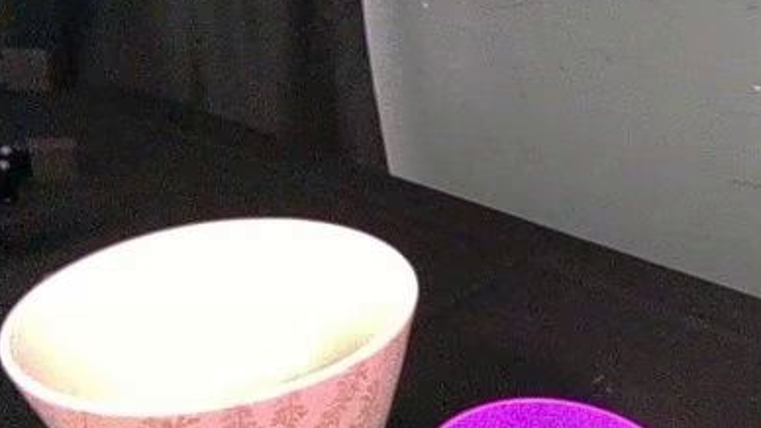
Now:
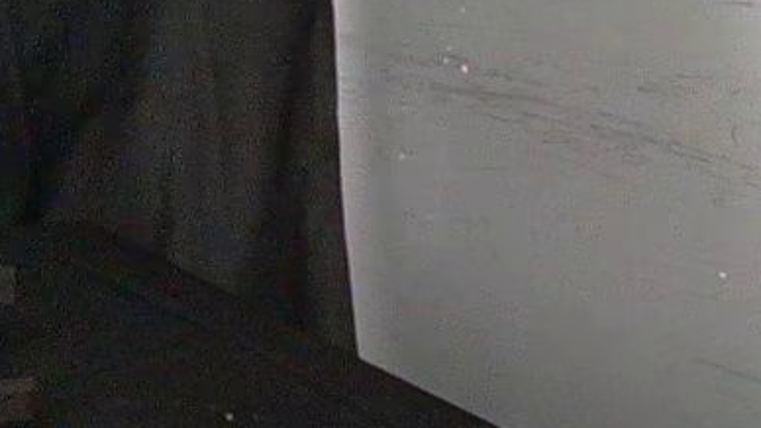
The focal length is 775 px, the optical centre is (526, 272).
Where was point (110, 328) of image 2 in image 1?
[149, 160]
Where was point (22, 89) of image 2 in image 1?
out of view
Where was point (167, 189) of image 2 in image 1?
[194, 50]
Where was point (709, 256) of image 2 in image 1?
[741, 69]
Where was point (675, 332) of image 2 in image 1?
[709, 154]
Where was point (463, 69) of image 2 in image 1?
out of view
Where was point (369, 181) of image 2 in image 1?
[393, 34]
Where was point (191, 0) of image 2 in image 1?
out of view
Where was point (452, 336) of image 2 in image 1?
[485, 186]
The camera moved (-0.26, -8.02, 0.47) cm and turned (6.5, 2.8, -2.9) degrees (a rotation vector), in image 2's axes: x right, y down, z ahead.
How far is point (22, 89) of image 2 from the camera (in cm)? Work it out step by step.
Same point in image 1: out of view, so can't triangulate
Depth ~ 78.1 cm
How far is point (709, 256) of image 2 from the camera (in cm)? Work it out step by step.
Same point in image 1: (741, 69)
Lens distortion: small
Without the rotation = (741, 69) rotated by (-6.5, -2.8, 2.9) degrees = (704, 172)
Parallax in y = 172 - 256 = -84 px
Pixels from centre = 172 - 272 = -100 px
Depth = (focal length * move down - pixels from centre * move ahead) / parallax = (775 * (-8.02) - (-100) * 0.47) / (-84) = (-6215.5 - (-47)) / (-84) = -6168.5 / (-84) = 73.4 cm
